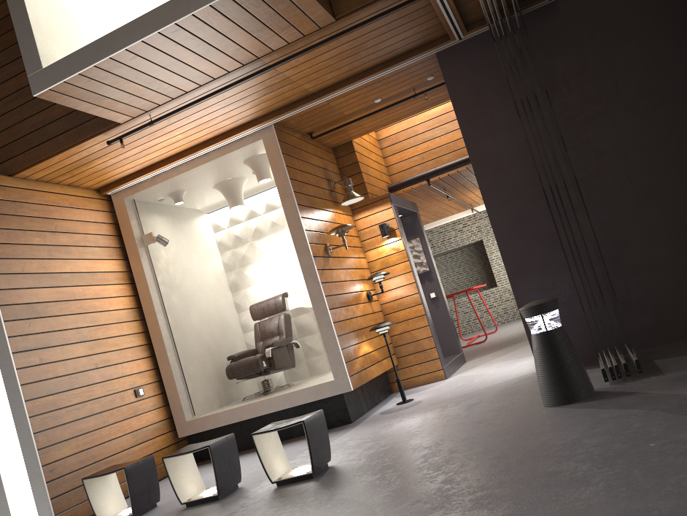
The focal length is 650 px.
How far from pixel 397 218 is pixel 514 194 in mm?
2194

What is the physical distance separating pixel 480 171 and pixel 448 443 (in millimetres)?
2692

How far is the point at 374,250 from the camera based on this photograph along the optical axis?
7.81m

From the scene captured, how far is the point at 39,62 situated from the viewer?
4.54 metres

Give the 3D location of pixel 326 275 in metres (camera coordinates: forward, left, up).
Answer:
(6.42, 0.17, -0.18)

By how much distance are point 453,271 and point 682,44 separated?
36.6ft

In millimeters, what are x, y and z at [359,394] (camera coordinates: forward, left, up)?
(6700, -171, -1426)

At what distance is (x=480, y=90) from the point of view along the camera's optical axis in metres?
5.84

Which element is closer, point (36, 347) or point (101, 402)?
point (36, 347)

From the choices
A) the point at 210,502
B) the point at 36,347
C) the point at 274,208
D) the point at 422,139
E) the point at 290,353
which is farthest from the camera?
the point at 422,139

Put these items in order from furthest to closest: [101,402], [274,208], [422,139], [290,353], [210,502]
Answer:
[422,139], [274,208], [290,353], [101,402], [210,502]

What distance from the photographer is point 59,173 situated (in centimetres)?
610

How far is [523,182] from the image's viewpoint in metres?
5.70

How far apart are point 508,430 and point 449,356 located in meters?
4.85

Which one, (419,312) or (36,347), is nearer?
(36,347)

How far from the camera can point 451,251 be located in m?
15.9

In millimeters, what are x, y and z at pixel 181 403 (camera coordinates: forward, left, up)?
(6704, 1684, -1522)

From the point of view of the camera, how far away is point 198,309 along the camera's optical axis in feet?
24.8

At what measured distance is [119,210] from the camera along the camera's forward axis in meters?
6.96

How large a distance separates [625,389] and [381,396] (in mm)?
3565

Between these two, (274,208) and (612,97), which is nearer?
(612,97)

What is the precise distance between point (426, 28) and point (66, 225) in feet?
12.5

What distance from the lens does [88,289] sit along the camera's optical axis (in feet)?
20.6
